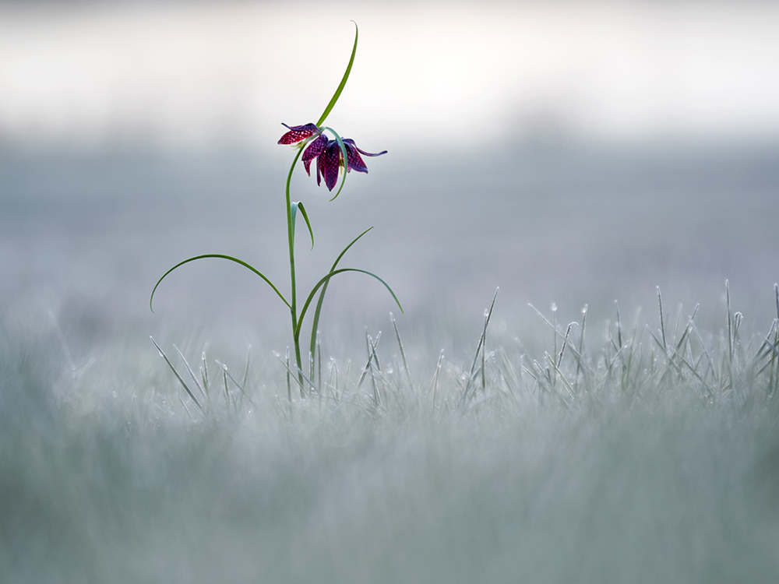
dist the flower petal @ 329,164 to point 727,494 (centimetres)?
31.6 cm
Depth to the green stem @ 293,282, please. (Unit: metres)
0.584 m
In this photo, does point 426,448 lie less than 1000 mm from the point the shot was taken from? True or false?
true
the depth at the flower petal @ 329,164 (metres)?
0.578 m
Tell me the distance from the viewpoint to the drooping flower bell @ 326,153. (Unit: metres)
0.577 m
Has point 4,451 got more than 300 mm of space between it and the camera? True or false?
true
